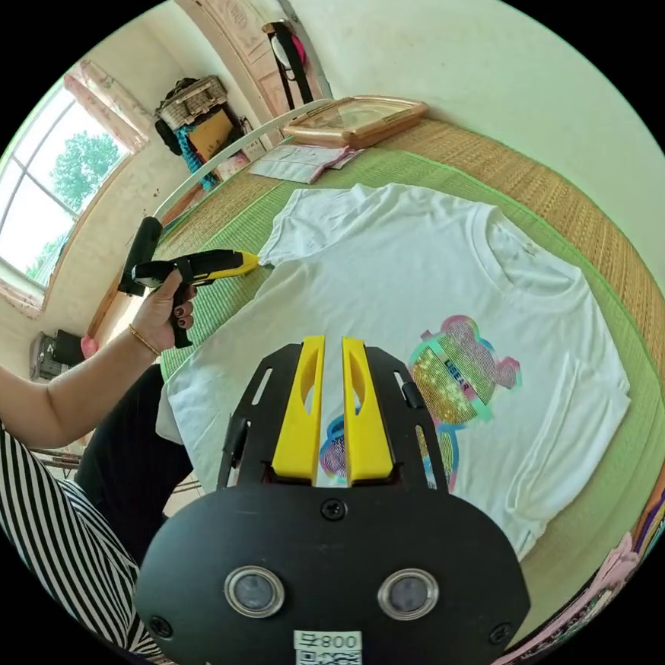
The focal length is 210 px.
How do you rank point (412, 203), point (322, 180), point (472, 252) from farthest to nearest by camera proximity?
point (322, 180) > point (412, 203) > point (472, 252)

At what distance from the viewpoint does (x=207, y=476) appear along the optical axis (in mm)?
245

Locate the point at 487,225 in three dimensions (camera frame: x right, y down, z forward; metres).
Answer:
(0.240, -0.170, 0.258)

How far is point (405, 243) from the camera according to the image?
0.29 m

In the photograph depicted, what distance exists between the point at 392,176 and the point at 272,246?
279 mm

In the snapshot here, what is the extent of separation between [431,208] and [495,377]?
27.9 cm

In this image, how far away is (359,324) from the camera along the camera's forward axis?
0.27 metres

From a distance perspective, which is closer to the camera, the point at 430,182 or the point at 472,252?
the point at 472,252

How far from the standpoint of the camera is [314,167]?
0.41 metres

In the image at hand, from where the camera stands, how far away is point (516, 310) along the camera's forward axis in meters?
0.21

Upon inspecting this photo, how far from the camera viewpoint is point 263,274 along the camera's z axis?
35.3 cm

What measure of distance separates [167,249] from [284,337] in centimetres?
57.2

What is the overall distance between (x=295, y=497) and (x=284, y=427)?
1.06 inches

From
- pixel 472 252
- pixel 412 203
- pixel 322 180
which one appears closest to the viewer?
pixel 472 252

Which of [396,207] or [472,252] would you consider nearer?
[472,252]

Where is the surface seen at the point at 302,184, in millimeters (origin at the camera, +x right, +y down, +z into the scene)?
(-70, -342, 427)

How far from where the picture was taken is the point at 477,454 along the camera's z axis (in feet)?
0.59

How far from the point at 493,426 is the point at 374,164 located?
525 millimetres

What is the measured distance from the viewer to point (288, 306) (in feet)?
1.02

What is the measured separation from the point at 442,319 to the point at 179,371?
1.398 ft

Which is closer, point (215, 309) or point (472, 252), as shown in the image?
point (472, 252)

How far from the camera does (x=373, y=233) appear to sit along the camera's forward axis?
314 millimetres

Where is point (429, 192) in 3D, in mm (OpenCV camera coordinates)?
(169, -247, 308)
